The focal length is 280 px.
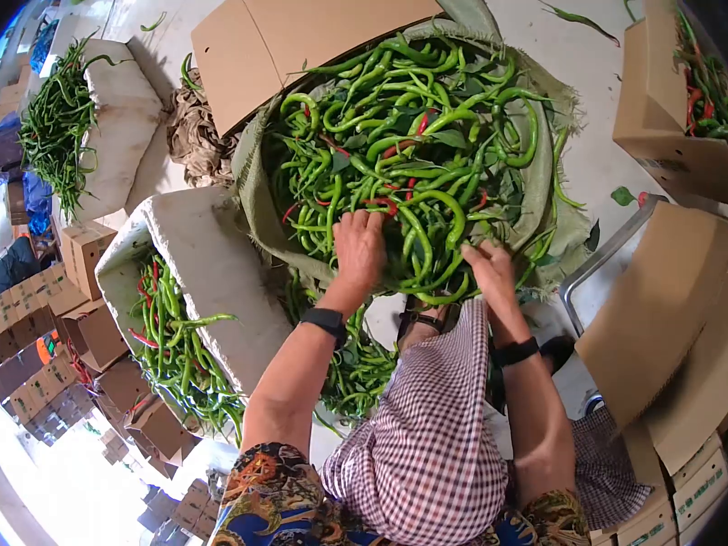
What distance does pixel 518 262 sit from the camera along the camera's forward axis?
48.3cm

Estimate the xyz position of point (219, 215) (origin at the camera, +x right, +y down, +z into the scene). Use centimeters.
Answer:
(-30.0, -12.0, 51.7)

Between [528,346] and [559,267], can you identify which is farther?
[559,267]

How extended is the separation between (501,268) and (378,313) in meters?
0.32

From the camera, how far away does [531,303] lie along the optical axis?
517 millimetres

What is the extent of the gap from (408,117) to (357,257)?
0.25 m

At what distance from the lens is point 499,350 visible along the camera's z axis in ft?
1.11

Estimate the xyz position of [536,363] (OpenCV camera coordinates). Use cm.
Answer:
(21.4, 11.0, 28.4)

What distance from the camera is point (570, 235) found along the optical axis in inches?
16.40

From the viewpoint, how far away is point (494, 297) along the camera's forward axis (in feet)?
1.09

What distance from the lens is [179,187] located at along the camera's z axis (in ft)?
1.97

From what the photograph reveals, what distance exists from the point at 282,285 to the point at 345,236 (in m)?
0.28

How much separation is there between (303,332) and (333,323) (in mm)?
41

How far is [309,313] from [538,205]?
0.41 meters

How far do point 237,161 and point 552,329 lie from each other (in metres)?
0.75

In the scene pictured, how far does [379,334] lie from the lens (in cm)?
62.4

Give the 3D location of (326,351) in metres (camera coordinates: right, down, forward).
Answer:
(-0.049, 0.103, 0.355)

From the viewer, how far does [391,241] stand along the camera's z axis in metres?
0.47

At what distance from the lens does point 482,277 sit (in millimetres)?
352

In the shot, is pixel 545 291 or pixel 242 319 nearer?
pixel 545 291

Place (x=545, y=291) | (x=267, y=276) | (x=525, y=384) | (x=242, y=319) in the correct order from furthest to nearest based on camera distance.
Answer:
1. (x=267, y=276)
2. (x=242, y=319)
3. (x=545, y=291)
4. (x=525, y=384)

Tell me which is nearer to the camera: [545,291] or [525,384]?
[525,384]

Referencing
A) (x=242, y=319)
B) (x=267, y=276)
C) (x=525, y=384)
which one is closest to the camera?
(x=525, y=384)
